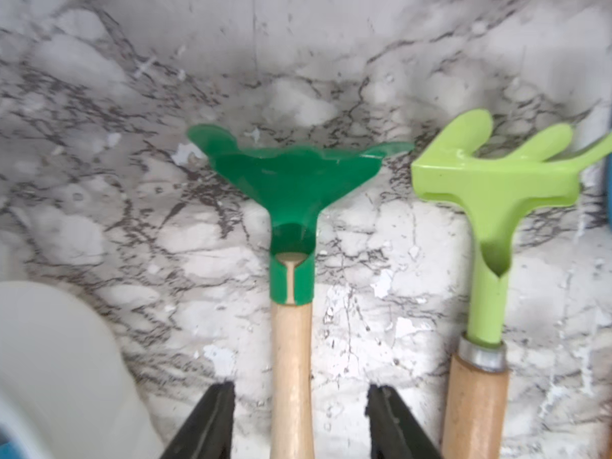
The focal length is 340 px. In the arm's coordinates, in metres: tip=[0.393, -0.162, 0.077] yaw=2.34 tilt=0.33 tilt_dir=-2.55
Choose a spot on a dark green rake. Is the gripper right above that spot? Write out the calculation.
Dark green rake: pixel (289, 183)
Going straight down, the gripper lands at: (291, 325)
Offset right in the image ≈ 0.000 m
Offset up in the image ≈ 0.053 m
Image right, in the arm's axes = (cos(yaw), sin(yaw)) = (cos(2.34), sin(2.34)) = (-0.696, 0.718)
Image up, in the arm's axes = (-sin(yaw), cos(yaw)) = (-0.718, -0.696)
Move = offset right × image right + offset up × image up = 0.000 × (-0.696, 0.718) + 0.053 × (-0.718, -0.696) = (-0.038, -0.037) m
Target = tip + move = (0.393, -0.162) + (-0.038, -0.037) = (0.355, -0.199) m
Length of the move = √((-0.038)² + (-0.037)²) = 0.053 m
Lined up (within 0.02 m)? 0.053 ≥ 0.02, so no
